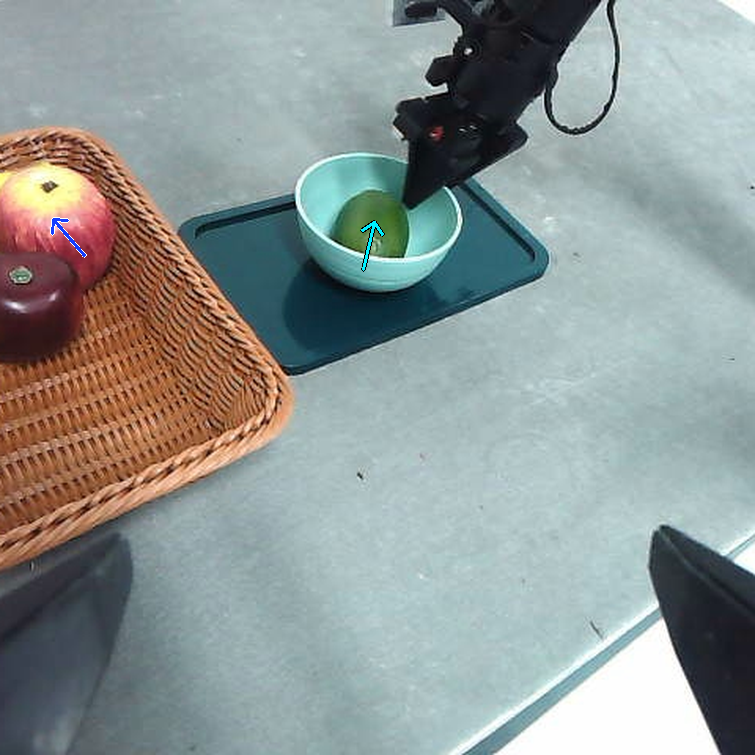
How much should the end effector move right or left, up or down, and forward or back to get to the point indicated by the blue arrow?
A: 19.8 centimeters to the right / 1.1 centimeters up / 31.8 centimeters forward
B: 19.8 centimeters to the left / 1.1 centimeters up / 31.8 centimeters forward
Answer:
B
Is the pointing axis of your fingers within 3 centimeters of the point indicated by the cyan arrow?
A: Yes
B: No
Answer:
A
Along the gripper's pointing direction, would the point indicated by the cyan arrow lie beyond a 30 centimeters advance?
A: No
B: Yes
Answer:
B
